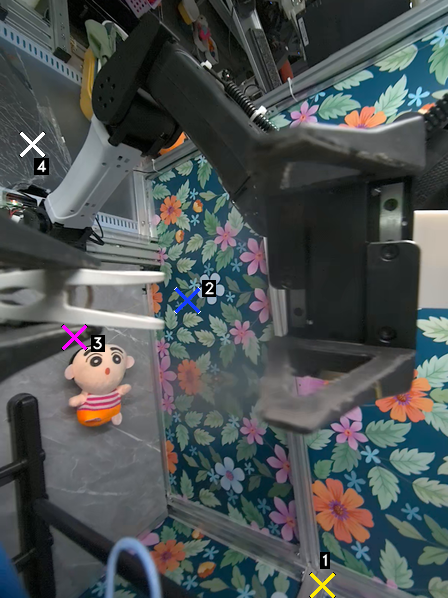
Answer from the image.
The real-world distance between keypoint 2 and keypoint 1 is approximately 66.5 cm.
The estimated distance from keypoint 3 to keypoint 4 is 69.6 cm.
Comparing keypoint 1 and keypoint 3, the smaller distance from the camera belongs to keypoint 3.
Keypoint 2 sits 74.9 cm from the camera.
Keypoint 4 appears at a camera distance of 55.6 cm.
